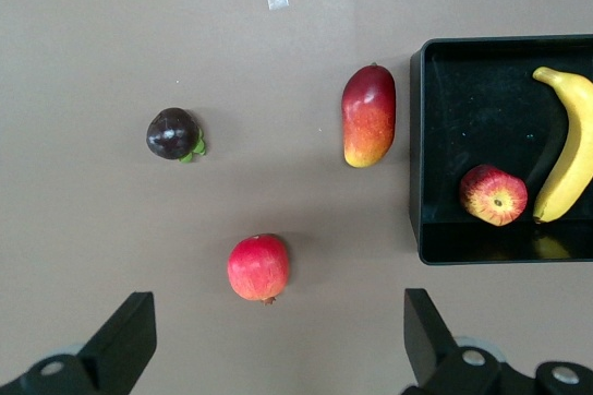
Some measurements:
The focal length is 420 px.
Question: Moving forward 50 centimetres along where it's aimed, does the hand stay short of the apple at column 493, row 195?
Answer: No

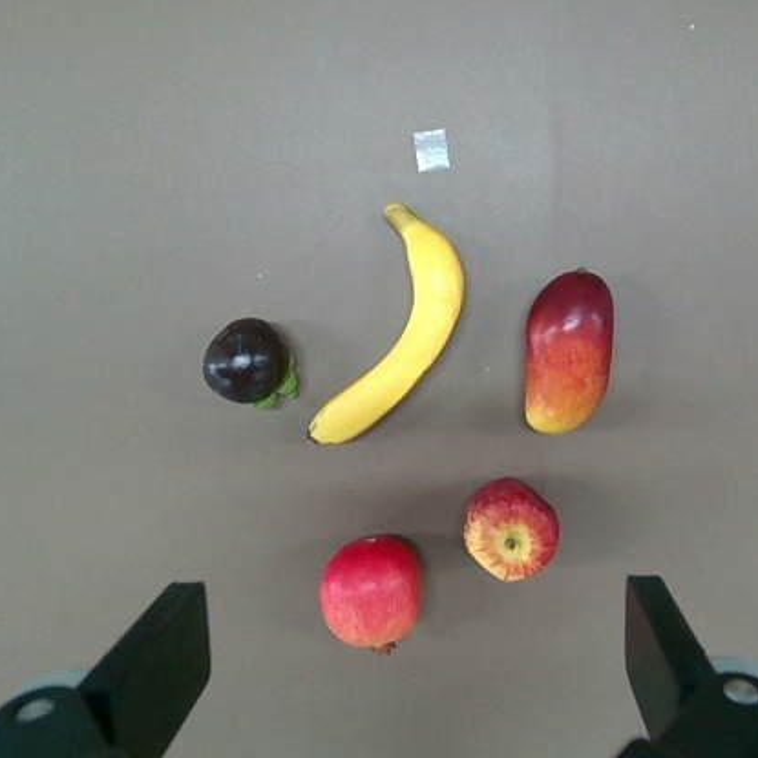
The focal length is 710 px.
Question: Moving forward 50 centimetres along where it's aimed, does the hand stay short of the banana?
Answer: No

